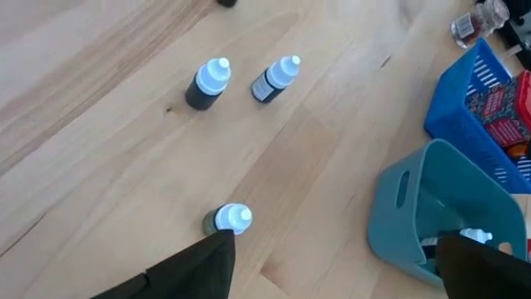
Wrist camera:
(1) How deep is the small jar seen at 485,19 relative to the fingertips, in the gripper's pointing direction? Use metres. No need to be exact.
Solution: About 0.37 m
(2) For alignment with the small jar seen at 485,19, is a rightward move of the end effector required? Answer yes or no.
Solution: Yes
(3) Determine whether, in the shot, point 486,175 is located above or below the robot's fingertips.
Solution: Above
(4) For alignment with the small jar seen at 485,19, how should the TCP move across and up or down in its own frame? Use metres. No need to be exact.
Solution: Right: 0.21 m, then up: 0.10 m
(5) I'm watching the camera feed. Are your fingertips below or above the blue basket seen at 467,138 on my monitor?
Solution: Below
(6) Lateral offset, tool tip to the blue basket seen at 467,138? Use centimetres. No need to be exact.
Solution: Right: 15 cm
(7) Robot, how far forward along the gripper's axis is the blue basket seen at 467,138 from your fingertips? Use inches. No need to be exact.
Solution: About 10 in
